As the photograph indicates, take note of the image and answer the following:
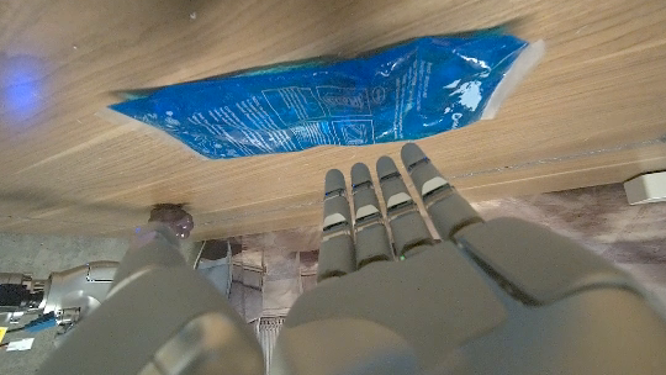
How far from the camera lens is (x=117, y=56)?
0.584 ft

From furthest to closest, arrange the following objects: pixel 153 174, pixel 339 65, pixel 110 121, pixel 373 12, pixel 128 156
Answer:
pixel 153 174 → pixel 128 156 → pixel 110 121 → pixel 339 65 → pixel 373 12

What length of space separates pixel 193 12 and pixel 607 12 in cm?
22.7

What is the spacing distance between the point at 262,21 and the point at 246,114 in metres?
0.069

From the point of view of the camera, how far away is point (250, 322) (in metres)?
0.927

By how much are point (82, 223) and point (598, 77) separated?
0.939 meters

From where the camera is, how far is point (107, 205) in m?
0.531

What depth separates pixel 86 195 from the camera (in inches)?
18.21

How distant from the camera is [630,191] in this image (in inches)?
20.35

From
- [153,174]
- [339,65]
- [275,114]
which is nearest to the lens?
[339,65]

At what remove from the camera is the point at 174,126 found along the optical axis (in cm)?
22.0

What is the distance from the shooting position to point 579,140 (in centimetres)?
32.1

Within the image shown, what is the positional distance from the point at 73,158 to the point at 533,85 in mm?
459

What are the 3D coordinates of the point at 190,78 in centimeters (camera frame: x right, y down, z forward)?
(-9.6, -6.8, 19.8)

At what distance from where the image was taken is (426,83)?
0.188 meters

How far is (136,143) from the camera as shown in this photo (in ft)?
0.952

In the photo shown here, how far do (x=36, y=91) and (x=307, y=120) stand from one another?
0.188 m

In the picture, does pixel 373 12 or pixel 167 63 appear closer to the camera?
pixel 373 12

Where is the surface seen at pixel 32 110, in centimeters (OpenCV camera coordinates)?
(-23.1, -5.4, 23.1)

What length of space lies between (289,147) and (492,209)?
0.584 m

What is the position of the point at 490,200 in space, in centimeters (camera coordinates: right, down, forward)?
(37.6, 2.9, 63.5)

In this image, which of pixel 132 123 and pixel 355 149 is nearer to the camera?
pixel 132 123

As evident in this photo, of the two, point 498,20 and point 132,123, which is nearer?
point 498,20
